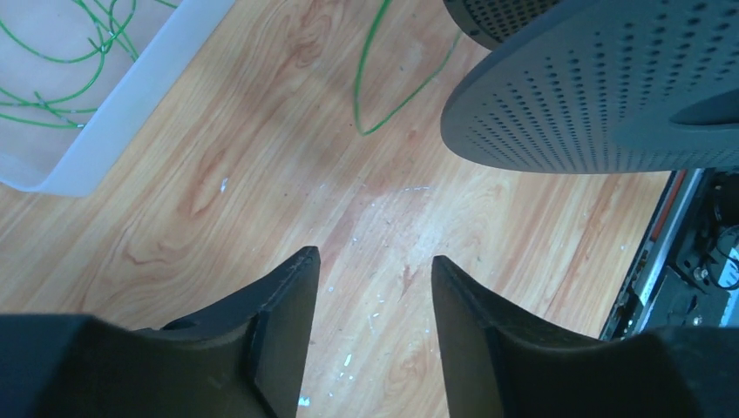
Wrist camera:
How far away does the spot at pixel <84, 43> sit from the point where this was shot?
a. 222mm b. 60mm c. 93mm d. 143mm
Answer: a. 222mm
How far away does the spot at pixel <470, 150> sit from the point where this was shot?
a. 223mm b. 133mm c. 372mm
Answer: b. 133mm
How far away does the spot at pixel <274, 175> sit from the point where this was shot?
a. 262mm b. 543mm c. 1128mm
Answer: a. 262mm
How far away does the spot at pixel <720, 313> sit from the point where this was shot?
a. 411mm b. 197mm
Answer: a. 411mm
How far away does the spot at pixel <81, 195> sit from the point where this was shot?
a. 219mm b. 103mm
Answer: a. 219mm
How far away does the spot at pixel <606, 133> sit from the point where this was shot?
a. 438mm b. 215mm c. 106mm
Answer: c. 106mm
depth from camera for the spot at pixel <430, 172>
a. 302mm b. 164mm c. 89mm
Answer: a. 302mm
